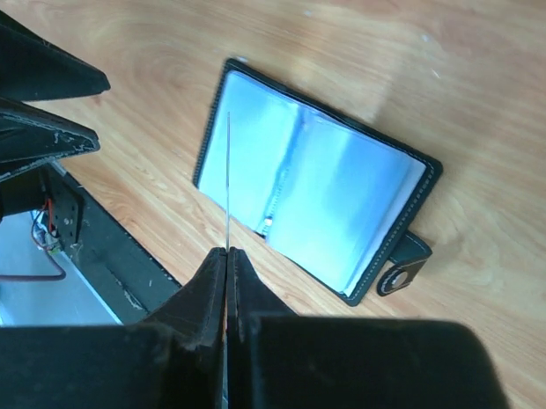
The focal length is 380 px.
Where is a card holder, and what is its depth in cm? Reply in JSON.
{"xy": [332, 184], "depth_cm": 22.3}
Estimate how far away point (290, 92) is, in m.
0.231
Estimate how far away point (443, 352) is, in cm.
3.2
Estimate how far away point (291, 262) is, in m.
0.268
